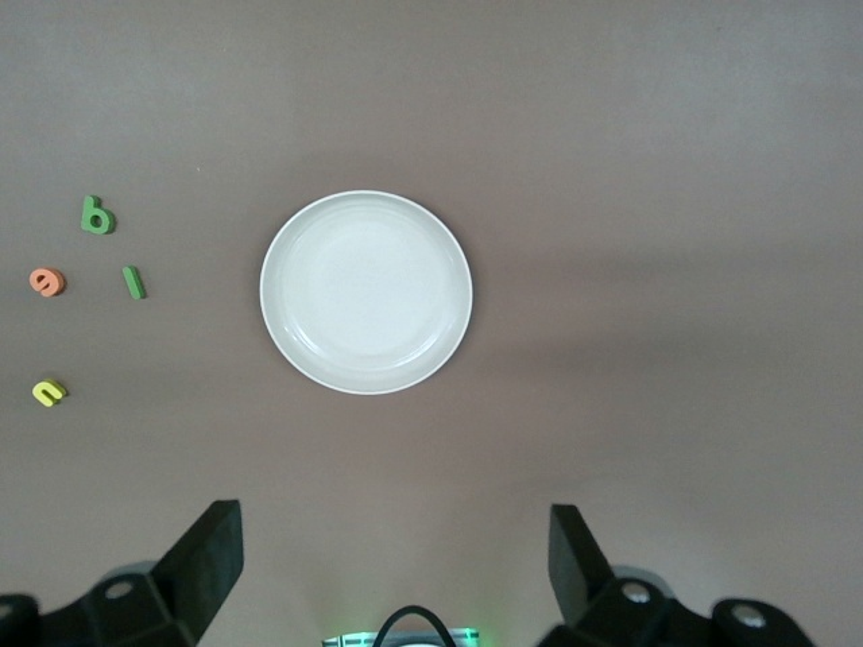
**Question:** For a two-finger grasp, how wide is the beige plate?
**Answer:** 7.9 in

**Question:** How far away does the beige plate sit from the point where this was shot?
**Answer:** 20.1 in

